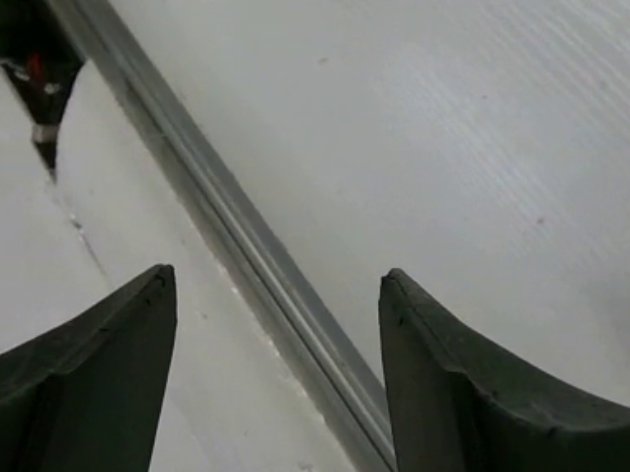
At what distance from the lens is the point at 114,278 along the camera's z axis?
0.56 m

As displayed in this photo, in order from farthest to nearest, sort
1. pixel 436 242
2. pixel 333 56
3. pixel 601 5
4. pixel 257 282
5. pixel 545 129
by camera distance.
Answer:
pixel 257 282
pixel 333 56
pixel 436 242
pixel 545 129
pixel 601 5

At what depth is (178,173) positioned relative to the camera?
1.538 feet

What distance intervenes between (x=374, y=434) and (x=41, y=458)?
0.32m

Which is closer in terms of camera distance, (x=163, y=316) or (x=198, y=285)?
(x=163, y=316)

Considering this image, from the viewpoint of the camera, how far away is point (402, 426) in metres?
0.12

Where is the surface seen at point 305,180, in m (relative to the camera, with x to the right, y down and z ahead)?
(-0.006, -0.033, 0.376)

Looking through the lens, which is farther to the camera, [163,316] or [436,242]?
[436,242]

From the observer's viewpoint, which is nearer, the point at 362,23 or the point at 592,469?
the point at 592,469

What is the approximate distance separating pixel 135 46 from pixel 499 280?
32.8 cm

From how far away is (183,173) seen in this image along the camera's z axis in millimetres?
464

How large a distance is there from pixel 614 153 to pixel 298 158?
0.18m

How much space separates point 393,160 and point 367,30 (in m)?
0.07

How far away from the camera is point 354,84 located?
33.6 cm

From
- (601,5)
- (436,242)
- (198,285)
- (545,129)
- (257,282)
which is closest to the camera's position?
(601,5)

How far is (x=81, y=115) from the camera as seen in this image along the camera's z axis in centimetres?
54.2

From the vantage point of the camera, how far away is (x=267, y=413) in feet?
1.42

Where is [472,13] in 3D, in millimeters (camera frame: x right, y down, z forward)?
(70, -98, 282)

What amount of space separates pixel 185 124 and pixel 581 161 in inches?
11.04

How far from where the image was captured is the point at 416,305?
118 millimetres

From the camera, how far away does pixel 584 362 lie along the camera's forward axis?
278mm

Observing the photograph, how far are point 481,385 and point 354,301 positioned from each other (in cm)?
28.5

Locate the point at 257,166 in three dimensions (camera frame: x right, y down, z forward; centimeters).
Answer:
(-3.6, -4.4, 40.5)
